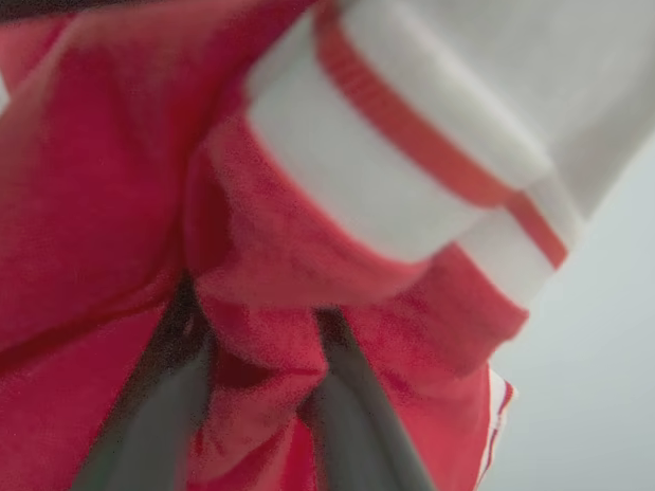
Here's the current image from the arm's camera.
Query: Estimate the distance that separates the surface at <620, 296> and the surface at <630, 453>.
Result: Around 19.1 cm.
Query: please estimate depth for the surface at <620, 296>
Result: Around 63.4 cm.
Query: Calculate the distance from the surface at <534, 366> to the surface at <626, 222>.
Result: Around 19.2 cm.
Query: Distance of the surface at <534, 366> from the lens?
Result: Around 68.5 cm.
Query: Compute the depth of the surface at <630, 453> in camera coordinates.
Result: Around 65.9 cm.
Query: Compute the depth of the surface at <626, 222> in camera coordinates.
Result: Around 62.0 cm.
